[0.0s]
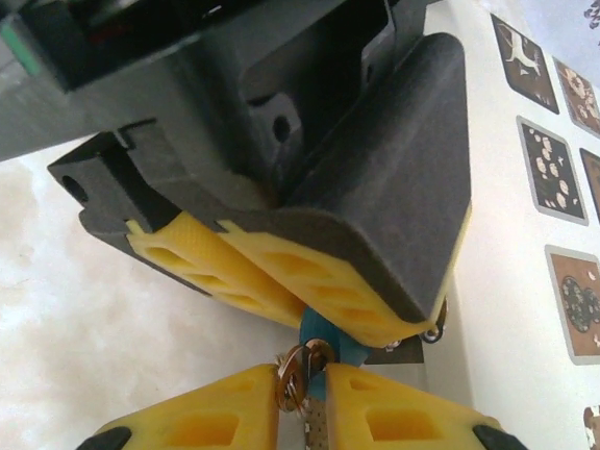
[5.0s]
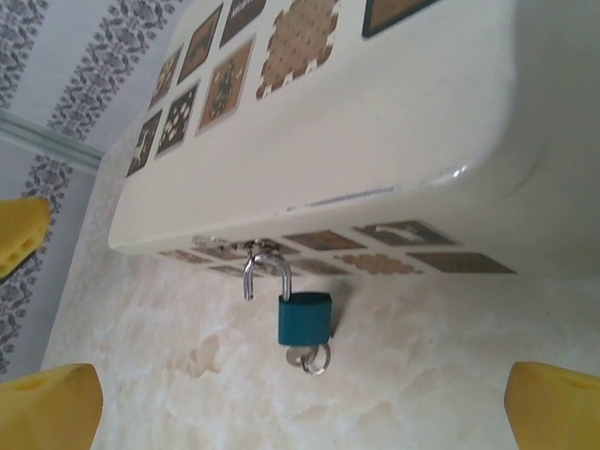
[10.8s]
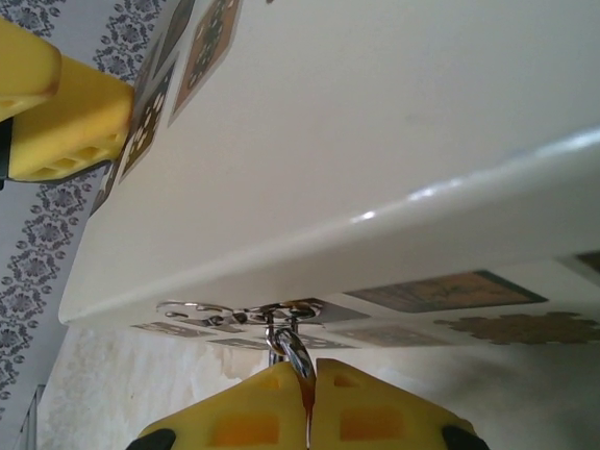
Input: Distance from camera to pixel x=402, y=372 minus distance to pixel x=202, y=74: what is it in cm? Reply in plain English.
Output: About 2.8 cm.
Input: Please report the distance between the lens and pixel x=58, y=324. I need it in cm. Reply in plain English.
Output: It's 67.8 cm away.
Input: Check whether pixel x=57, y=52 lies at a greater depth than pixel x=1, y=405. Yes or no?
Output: No.
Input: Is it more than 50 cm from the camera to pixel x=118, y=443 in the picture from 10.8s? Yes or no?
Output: No.
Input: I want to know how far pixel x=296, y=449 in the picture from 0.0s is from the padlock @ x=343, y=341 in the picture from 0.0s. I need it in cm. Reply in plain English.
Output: It's about 8.9 cm.
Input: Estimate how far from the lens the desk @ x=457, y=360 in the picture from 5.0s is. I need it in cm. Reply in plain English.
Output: Roughly 14.9 cm from the viewpoint.
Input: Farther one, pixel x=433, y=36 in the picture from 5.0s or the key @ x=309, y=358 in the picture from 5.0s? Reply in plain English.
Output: The key @ x=309, y=358 in the picture from 5.0s is the more distant one.
